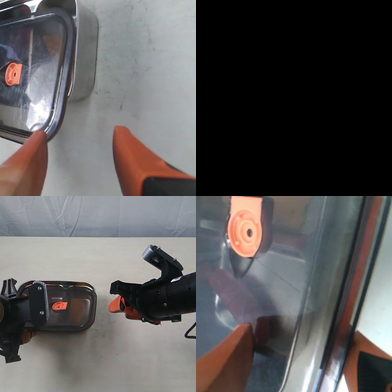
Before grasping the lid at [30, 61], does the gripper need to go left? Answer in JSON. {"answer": true}
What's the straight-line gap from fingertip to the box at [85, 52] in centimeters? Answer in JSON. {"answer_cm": 15.0}
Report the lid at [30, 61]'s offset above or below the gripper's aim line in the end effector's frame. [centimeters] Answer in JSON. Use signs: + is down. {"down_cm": -2.2}
